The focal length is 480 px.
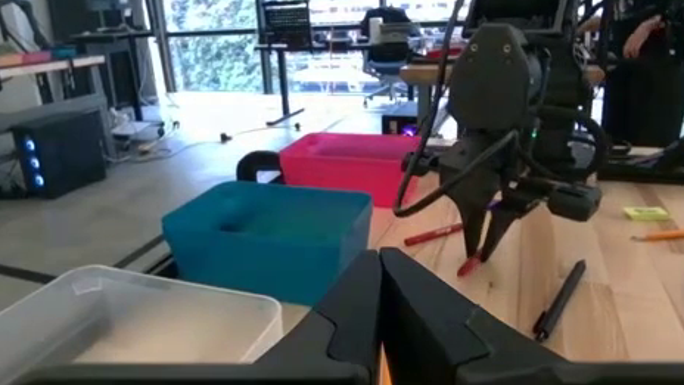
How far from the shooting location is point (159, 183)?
306.1 centimetres

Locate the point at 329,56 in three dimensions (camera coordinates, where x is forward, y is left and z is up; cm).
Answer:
(411.2, 11.2, 117.1)

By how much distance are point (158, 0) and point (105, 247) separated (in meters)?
3.100

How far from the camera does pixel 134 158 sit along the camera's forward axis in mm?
3635

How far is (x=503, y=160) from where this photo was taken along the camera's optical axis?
14.60 inches

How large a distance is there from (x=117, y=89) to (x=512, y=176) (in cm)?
417.5

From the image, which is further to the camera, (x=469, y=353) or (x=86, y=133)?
(x=86, y=133)

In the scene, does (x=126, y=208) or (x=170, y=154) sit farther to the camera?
(x=170, y=154)

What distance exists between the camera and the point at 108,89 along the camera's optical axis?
3.830m

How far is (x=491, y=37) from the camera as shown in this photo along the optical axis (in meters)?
0.336

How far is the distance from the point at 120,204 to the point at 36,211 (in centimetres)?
48.9

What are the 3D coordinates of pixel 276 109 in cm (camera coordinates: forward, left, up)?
(430.4, 59.7, 74.6)

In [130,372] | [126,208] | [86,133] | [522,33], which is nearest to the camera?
[130,372]

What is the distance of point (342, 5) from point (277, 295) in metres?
3.977

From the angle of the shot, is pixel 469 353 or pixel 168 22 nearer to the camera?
pixel 469 353

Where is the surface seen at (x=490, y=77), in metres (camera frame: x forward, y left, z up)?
(0.342, -0.105, 0.082)

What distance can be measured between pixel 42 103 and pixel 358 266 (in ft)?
12.860

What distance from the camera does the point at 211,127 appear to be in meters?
4.171

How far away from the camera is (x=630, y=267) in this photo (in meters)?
0.464

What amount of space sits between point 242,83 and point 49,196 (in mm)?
2168

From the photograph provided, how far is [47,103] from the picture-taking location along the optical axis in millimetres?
3303

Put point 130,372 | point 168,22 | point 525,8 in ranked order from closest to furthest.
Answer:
1. point 130,372
2. point 525,8
3. point 168,22

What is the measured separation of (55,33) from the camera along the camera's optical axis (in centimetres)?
357.6
